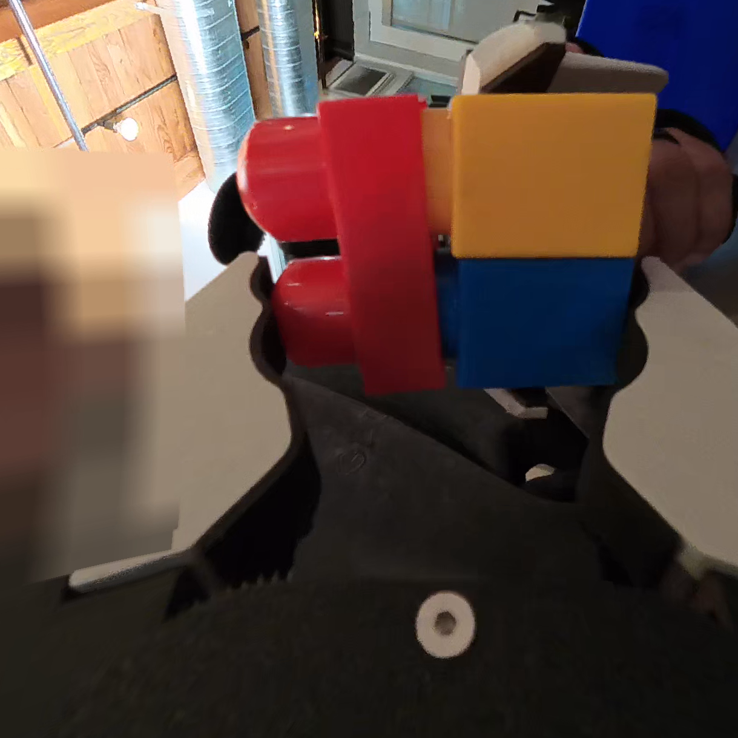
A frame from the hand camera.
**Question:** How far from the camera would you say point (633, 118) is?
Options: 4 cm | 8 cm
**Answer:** 8 cm

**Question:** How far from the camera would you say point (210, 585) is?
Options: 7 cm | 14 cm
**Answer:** 7 cm

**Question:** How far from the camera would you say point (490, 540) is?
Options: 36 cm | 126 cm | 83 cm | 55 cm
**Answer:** 36 cm

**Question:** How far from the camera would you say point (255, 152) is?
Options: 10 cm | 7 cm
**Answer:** 10 cm

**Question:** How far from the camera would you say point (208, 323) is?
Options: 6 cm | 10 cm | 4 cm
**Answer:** 10 cm

